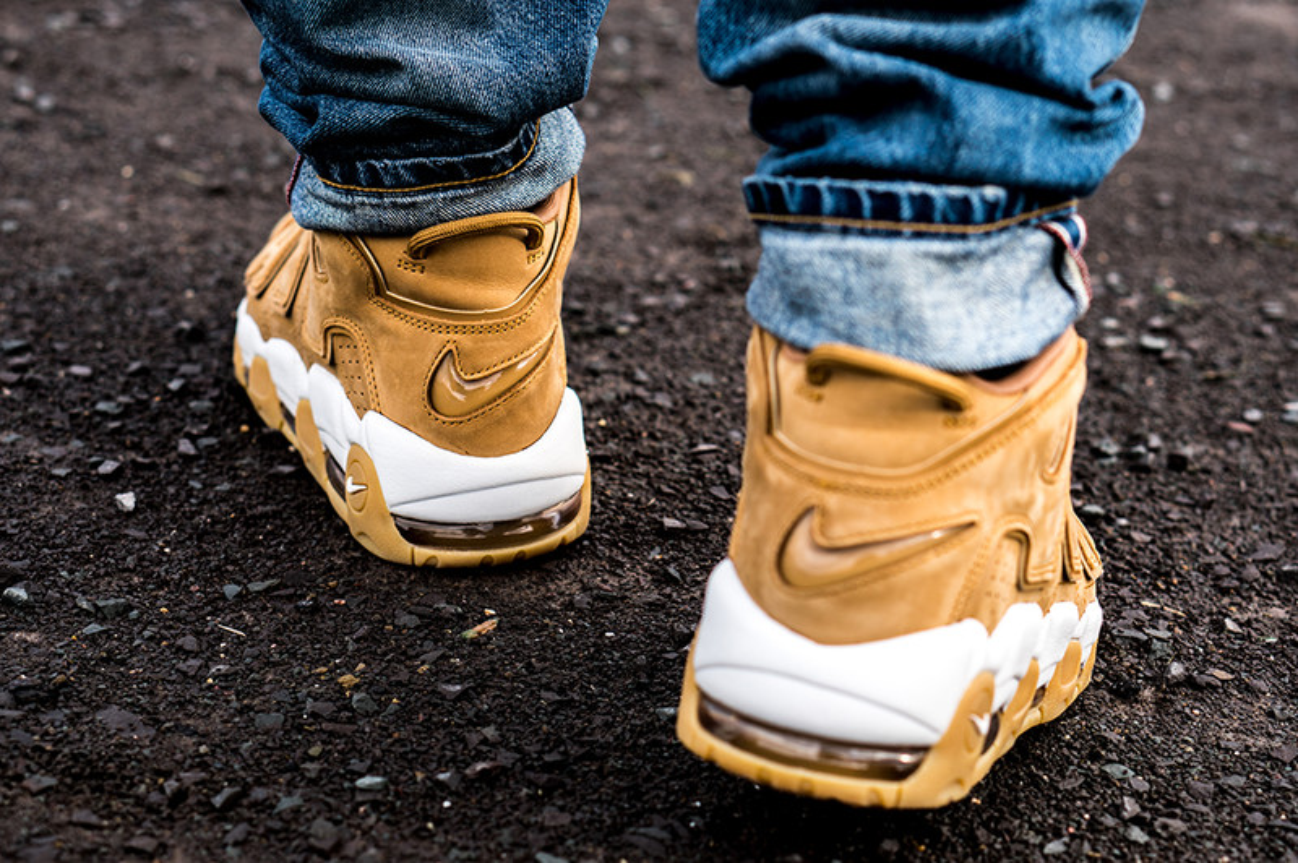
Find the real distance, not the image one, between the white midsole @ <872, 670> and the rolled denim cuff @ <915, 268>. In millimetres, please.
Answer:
136 millimetres
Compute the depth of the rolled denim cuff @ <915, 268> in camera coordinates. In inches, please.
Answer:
24.8 inches
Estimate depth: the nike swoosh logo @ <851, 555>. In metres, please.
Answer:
0.641 metres
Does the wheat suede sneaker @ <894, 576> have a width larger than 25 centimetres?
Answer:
no
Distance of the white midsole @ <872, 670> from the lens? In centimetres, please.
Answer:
63.9 centimetres
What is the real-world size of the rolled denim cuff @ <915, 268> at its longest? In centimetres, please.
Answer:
10.9 centimetres
